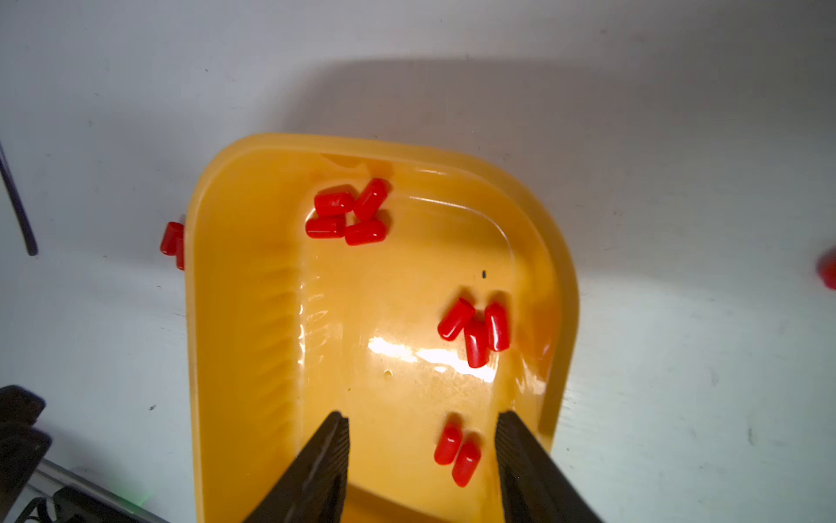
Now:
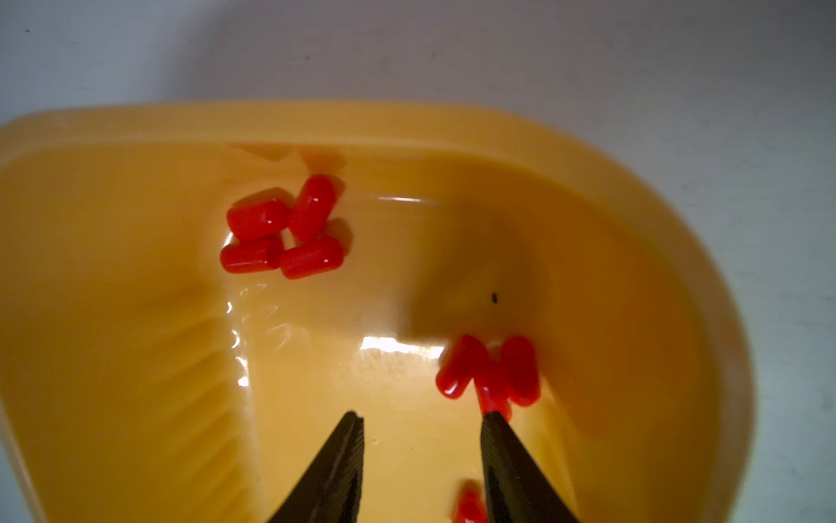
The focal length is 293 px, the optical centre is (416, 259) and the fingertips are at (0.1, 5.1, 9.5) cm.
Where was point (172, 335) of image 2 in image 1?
[266, 274]
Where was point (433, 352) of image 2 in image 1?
[438, 308]
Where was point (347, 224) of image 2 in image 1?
[390, 213]
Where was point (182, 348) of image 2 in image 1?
[270, 284]
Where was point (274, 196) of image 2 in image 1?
[346, 190]
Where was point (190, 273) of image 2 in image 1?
[284, 234]
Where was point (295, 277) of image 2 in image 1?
[353, 244]
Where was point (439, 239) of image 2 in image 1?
[447, 230]
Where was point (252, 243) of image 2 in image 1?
[327, 218]
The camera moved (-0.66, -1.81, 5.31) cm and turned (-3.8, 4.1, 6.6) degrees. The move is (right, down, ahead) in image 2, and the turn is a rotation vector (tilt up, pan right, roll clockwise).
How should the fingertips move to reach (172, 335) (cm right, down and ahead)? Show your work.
In image 1: (266, 274)
Lens distortion: small
With the camera's turn undone = (266, 274) rotated by (3.8, -4.1, -6.6) degrees = (241, 274)
Disparity in x = 241 - 172 = 69 px
Pixels from centre = 241 - 416 = -175 px
Depth = (focal length * move right - pixels from centre * move ahead) / disparity = (293 * (-0.66) - (-175) * 5.31) / 69 = (-193.38 - (-929.25)) / 69 = 735.87 / 69 = 10.7 cm
Right of the camera ≈ -9.0 cm
Down from the camera ≈ 2.6 cm
From the fingertips = (right, down, depth) - fingertips = (-9.0, 2.6, 10.7) - (0.1, 5.1, 9.5) = (-9.1, -2.5, 1.2) cm
If I closed now, would that point be between the fingertips? no
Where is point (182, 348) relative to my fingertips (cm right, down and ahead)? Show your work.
In image 1: (270, 284)
Lens distortion: small
With the camera's turn undone = (270, 284) rotated by (3.8, -4.1, -6.6) degrees = (247, 284)
Disparity in x = 247 - 182 = 65 px
Pixels from centre = 247 - 416 = -169 px
Depth = (focal length * move right - pixels from centre * move ahead) / disparity = (293 * (-0.66) - (-169) * 5.31) / 65 = (-193.38 - (-897.39)) / 65 = 704.01 / 65 = 10.8 cm
Right of the camera ≈ -8.7 cm
Down from the camera ≈ 3.1 cm
From the fingertips = (right, down, depth) - fingertips = (-8.7, 3.1, 10.8) - (0.1, 5.1, 9.5) = (-8.8, -2.0, 1.3) cm
If I closed now, would that point be between the fingertips? no
